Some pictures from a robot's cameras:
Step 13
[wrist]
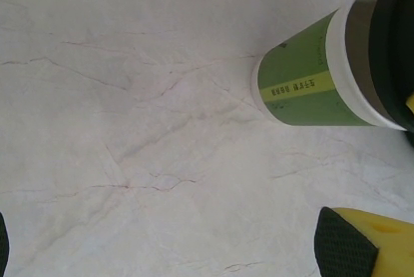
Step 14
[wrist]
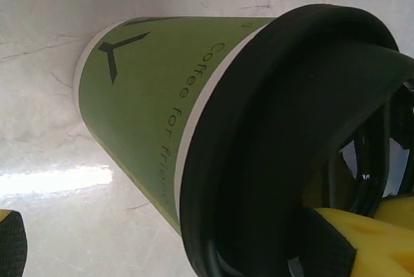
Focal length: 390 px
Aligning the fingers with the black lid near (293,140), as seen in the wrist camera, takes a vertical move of 2.6 cm up.
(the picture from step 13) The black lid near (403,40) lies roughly 17.0 cm from the fingertips.
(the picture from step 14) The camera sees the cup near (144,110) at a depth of 11.4 cm.
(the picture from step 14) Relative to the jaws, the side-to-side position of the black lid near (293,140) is 2.7 cm to the right.
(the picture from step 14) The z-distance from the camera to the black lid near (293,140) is 8.0 cm.
